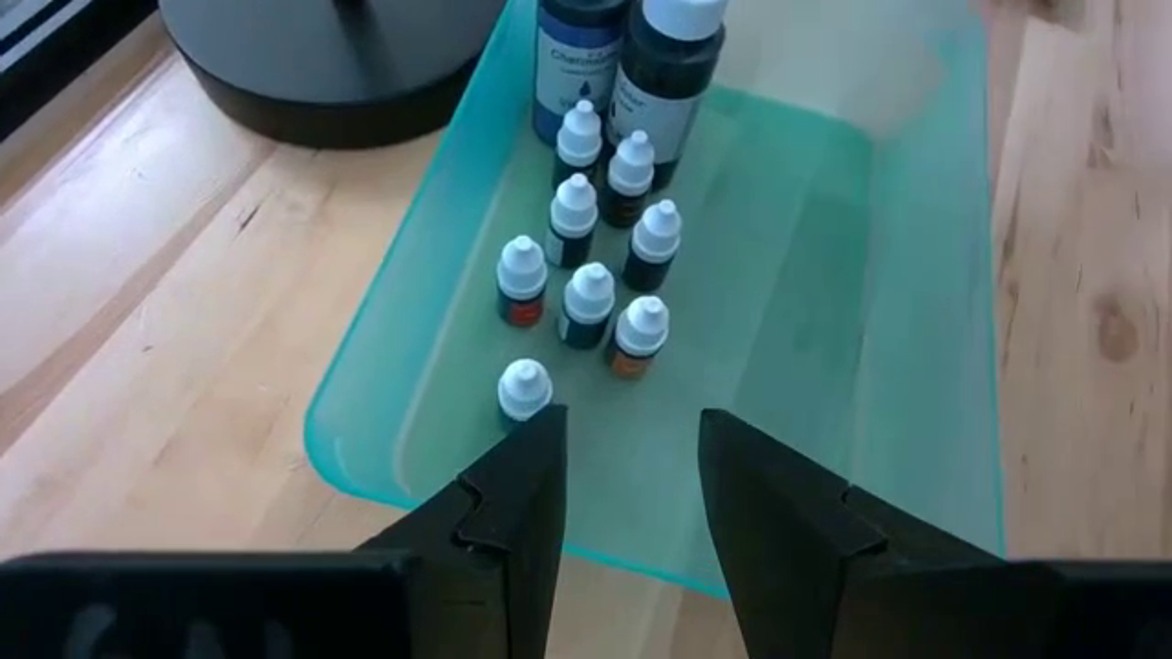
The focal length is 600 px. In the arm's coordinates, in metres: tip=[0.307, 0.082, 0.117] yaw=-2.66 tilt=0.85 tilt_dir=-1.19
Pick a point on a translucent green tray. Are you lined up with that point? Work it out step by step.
Translucent green tray: pixel (861, 330)
Going straight down, the gripper lands at: (586, 543)
Gap right in the image: about 0.118 m
Gap up in the image: about 0.088 m
Image right, in the arm's axes = (cos(yaw), sin(yaw)) = (cos(-2.66), sin(-2.66)) = (-0.886, -0.463)
Image up, in the arm's axes = (-sin(yaw), cos(yaw)) = (0.463, -0.886)
Move = gap right * image right + gap up * image up = 0.118 * (-0.886, -0.463) + 0.088 * (0.463, -0.886) = (-0.064, -0.133) m
Target = tip + move = (0.307, 0.082) + (-0.064, -0.133) = (0.243, -0.051) m
Distance to move = sqrt((-0.064)^2 + (-0.133)^2) = 0.148 m
Lined up (within 0.02 m)? 0.148 >= 0.02, so no
